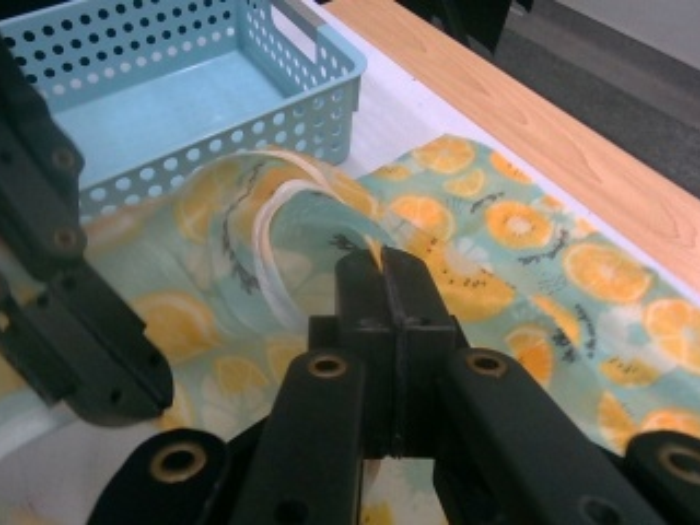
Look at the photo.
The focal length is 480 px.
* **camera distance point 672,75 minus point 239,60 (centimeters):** 99.3
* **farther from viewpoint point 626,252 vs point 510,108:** point 510,108
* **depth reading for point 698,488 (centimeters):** 5.2
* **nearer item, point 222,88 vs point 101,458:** point 101,458
